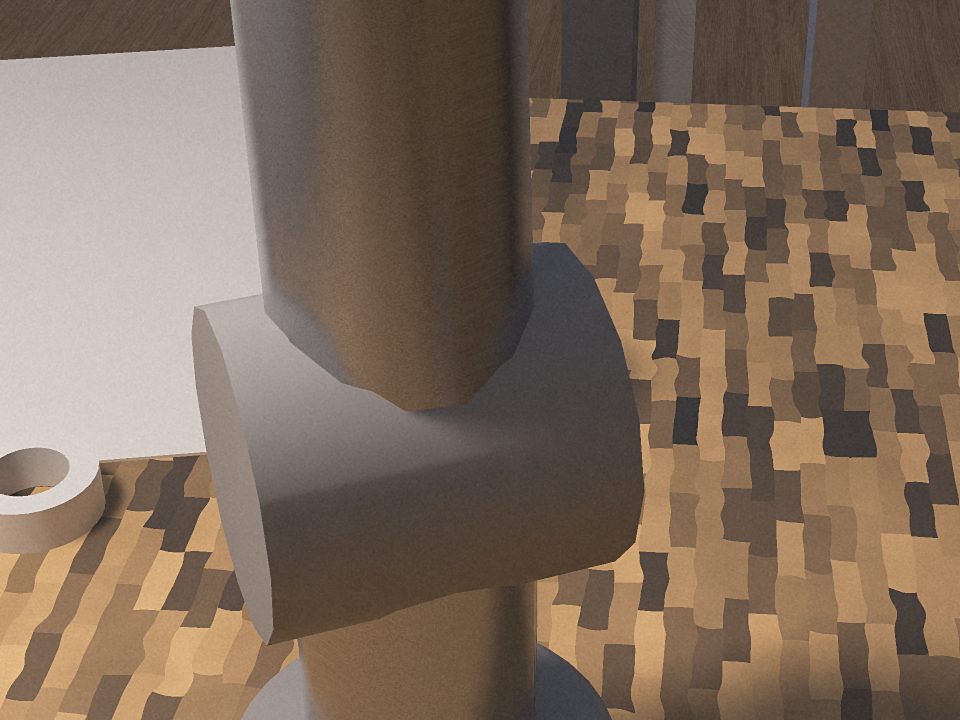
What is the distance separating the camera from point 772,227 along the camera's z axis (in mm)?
871

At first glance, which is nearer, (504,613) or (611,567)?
(504,613)

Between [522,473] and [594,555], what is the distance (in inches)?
1.64

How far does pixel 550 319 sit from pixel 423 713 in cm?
11.8

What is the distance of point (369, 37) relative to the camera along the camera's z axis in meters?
0.376

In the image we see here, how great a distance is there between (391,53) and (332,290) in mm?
61

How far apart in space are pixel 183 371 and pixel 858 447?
0.961 ft

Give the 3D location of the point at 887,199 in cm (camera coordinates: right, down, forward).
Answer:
(21.0, -8.3, 89.4)

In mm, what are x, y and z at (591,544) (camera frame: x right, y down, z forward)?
(29, 48, 452)

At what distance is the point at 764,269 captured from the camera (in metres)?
0.836

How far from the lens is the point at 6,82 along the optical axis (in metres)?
1.037

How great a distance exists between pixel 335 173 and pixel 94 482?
315 mm

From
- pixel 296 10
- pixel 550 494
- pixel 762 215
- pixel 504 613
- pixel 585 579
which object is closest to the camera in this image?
pixel 296 10

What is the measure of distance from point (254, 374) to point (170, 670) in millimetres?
221

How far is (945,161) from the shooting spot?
3.051 feet

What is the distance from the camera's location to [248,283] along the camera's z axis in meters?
0.830

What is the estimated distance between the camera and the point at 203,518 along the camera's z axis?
679mm

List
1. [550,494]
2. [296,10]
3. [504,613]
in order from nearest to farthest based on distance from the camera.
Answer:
[296,10] → [550,494] → [504,613]

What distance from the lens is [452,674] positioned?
0.470 metres

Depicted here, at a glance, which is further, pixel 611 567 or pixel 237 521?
pixel 611 567

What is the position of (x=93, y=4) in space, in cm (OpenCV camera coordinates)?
(-79.4, -73.0, 356.5)

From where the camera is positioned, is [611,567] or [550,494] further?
[611,567]

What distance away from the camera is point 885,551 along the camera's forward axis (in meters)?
0.655
